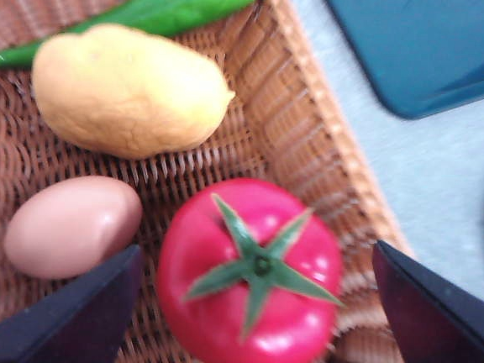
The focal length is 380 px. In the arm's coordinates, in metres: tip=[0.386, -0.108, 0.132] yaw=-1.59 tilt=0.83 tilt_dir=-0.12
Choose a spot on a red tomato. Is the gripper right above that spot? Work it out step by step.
Red tomato: at (250, 270)
Where the gripper would land: (255, 266)
Error right in the picture ~ -0.002 m
Error up in the picture ~ -0.001 m
Picture right, in the arm's axes = (cos(yaw), sin(yaw)) = (cos(-1.59), sin(-1.59)) = (-0.019, -1.000)
Picture up, in the arm's axes = (-sin(yaw), cos(yaw)) = (1.000, -0.019)
Move = error right * picture right + error up * picture up = -0.002 * (-0.019, -1.000) + (-0.001) * (1.000, -0.019) = (-0.001, 0.002) m
New position = tip + move = (0.386, -0.108) + (-0.001, 0.002) = (0.385, -0.106) m
Distance to move = sqrt((-0.001)**2 + 0.002**2) = 0.002 m
Lined up (within 0.02 m)? 0.002 < 0.02, so yes
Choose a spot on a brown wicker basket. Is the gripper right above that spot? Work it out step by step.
Brown wicker basket: at (307, 119)
Where the gripper would land: (255, 266)
Error right in the picture ~ 0.029 m
Error up in the picture ~ 0.083 m
Picture right, in the arm's axes = (cos(yaw), sin(yaw)) = (cos(-1.59), sin(-1.59)) = (-0.019, -1.000)
Picture up, in the arm's axes = (-sin(yaw), cos(yaw)) = (1.000, -0.019)
Move = error right * picture right + error up * picture up = 0.029 * (-0.019, -1.000) + 0.083 * (1.000, -0.019) = (0.082, -0.031) m
New position = tip + move = (0.386, -0.108) + (0.082, -0.031) = (0.468, -0.139) m
Distance to move = sqrt(0.082**2 + (-0.031)**2) = 0.088 m
Lined up (within 0.02 m)? 0.088 >= 0.02, so no
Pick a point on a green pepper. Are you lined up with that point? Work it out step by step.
Green pepper: at (174, 2)
Where the gripper would land: (255, 266)
Error right in the picture ~ -0.045 m
Error up in the picture ~ 0.148 m
Picture right, in the arm's axes = (cos(yaw), sin(yaw)) = (cos(-1.59), sin(-1.59)) = (-0.019, -1.000)
Picture up, in the arm's axes = (-sin(yaw), cos(yaw)) = (1.000, -0.019)
Move = error right * picture right + error up * picture up = -0.045 * (-0.019, -1.000) + 0.148 * (1.000, -0.019) = (0.149, 0.042) m
New position = tip + move = (0.386, -0.108) + (0.149, 0.042) = (0.535, -0.066) m
Distance to move = sqrt(0.149**2 + 0.042**2) = 0.155 m
Lined up (within 0.02 m)? 0.155 >= 0.02, so no
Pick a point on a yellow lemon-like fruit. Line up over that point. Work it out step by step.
Yellow lemon-like fruit: at (126, 90)
Where the gripper would land: (255, 266)
Error right in the picture ~ -0.060 m
Error up in the picture ~ 0.081 m
Picture right, in the arm's axes = (cos(yaw), sin(yaw)) = (cos(-1.59), sin(-1.59)) = (-0.019, -1.000)
Picture up, in the arm's axes = (-sin(yaw), cos(yaw)) = (1.000, -0.019)
Move = error right * picture right + error up * picture up = -0.060 * (-0.019, -1.000) + 0.081 * (1.000, -0.019) = (0.082, 0.058) m
New position = tip + move = (0.386, -0.108) + (0.082, 0.058) = (0.468, -0.050) m
Distance to move = sqrt(0.082**2 + 0.058**2) = 0.100 m
Lined up to begin with (within 0.02 m)? 0.100 >= 0.02, so no
